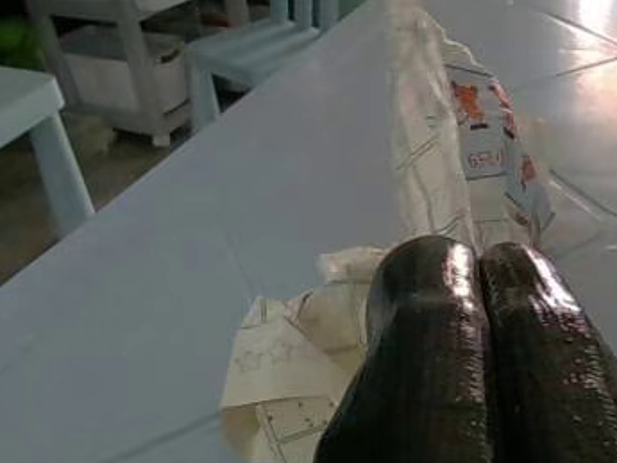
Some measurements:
Q1. At what distance from the camera does the spot at [160, 420] appear (cm)? Round it.
A1. 19 centimetres

Q2. The spot at [428, 345] — depth (cm)? Round it.
A2. 7 centimetres

Q3. what's the real distance the spot at [295, 236] to the spot at [249, 185]
I need it in cm. Round it.
A3. 4 centimetres

Q4. Estimate the camera's range to the spot at [249, 185]. I need it in cm. Round it.
A4. 28 centimetres

Q5. Guess how far the spot at [42, 454] is from the lens. I need it in cm. Round it.
A5. 18 centimetres

Q6. Which one is closer to the lens, the spot at [56, 95] or the spot at [192, 213], in this image?
A6. the spot at [192, 213]

Q7. What's the camera depth reading for the spot at [295, 236] (cm)? Round it.
A7. 25 centimetres

